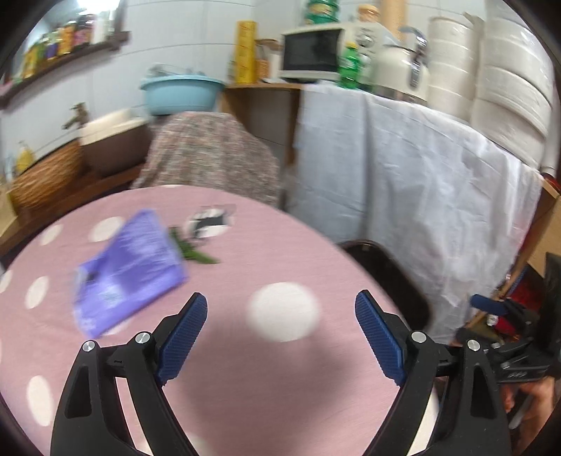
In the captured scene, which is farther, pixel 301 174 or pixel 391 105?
pixel 301 174

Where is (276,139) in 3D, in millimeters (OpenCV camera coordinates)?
(-24, -504, 1053)

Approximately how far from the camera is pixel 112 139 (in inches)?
16.32

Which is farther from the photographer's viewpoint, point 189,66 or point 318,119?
point 189,66

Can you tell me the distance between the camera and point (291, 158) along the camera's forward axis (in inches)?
39.97

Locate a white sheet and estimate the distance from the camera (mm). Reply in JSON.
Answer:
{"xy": [403, 175], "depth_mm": 438}

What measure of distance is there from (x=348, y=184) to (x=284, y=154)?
564 mm

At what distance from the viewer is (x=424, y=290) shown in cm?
44.6

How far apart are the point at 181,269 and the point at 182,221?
11.6 cm

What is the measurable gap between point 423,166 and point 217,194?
44.9cm

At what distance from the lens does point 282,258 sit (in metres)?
0.268

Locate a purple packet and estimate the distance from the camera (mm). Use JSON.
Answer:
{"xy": [129, 274], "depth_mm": 186}

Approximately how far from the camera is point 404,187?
44.2cm

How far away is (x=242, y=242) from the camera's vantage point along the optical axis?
28.6 cm

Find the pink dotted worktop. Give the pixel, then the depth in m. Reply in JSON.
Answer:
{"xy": [245, 386], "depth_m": 0.147}

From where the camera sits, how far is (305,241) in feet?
0.966

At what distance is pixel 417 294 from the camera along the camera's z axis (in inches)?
16.63

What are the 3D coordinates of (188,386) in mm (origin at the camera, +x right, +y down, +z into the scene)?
(-79, 129, 139)

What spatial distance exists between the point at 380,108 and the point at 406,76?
0.398ft

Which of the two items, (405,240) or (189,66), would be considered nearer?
(405,240)
